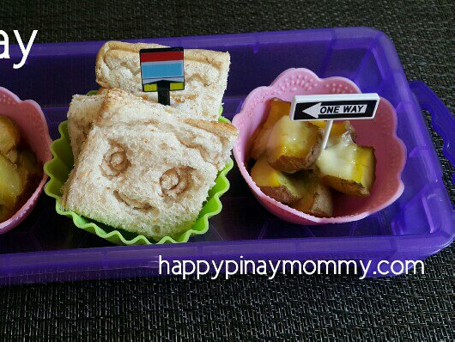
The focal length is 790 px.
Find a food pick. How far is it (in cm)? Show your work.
Position in the image: (333, 108)
Edge pixels: (289, 113), (378, 104)
Apparent size = √((378 − 289)² + (113 − 104)²) = 89 px
True size ≈ 3.3 cm
Depth = focal length × true size / apparent size = 790 × 3.3 / 89 = 29.3 cm
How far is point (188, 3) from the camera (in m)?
0.407
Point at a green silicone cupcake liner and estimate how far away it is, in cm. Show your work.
Position in the image: (111, 232)
Edge pixels: (49, 180), (217, 213)
Apparent size = √((217 − 49)² + (213 − 180)²) = 171 px
True size ≈ 6.7 cm
Depth = focal length × true size / apparent size = 790 × 6.7 / 171 = 31.0 cm
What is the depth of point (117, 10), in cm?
40.5
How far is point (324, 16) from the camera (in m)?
0.397
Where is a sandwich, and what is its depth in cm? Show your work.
Position in the image: (146, 166)
Edge pixels: (63, 188), (233, 142)
Apparent size = √((233 − 63)² + (188 − 142)²) = 176 px
True size ≈ 6.5 cm
Depth = focal length × true size / apparent size = 790 × 6.5 / 176 = 29.2 cm
